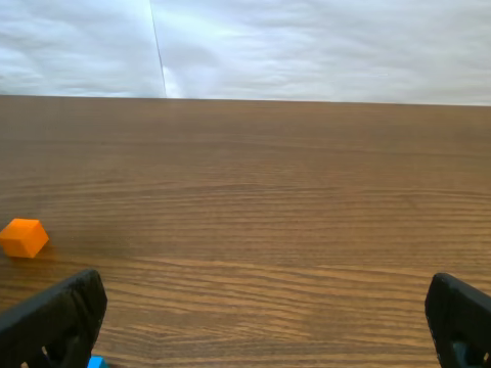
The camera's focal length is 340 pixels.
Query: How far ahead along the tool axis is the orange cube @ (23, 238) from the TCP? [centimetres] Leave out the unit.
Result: 17.1
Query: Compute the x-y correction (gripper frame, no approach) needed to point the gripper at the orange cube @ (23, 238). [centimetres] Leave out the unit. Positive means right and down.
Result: (-22.6, 11.4)
